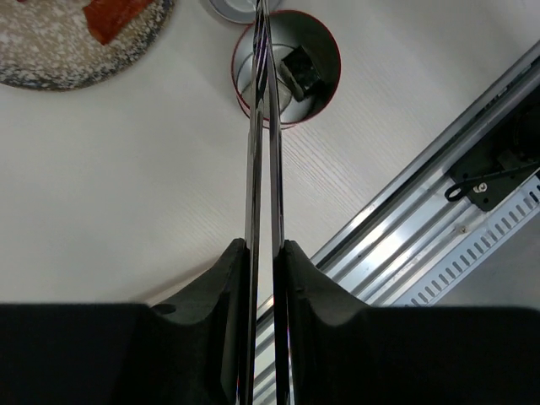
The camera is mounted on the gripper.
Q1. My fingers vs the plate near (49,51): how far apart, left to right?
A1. left by 0.22 metres

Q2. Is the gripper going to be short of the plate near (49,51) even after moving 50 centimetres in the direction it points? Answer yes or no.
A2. no

